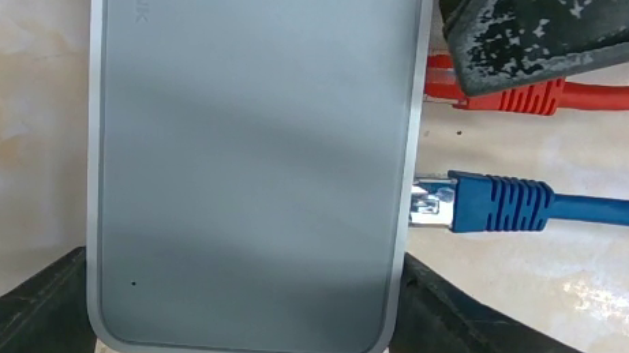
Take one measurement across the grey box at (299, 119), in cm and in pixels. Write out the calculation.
True span ≈ 6.9 cm
Endpoints: (89, 109), (417, 126)
Span in the image = √((417 - 89)² + (126 - 109)²) = 328 px
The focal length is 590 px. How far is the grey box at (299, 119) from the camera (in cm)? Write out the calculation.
Distance = focal length × true span / span in the image = 590 × 6.9 / 328 = 12.4 cm
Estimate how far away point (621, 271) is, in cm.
16.7
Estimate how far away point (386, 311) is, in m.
0.131
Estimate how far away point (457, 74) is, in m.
0.107
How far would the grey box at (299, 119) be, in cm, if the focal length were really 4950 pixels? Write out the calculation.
Distance = focal length × true span / span in the image = 4950 × 6.9 / 328 = 104.1 cm
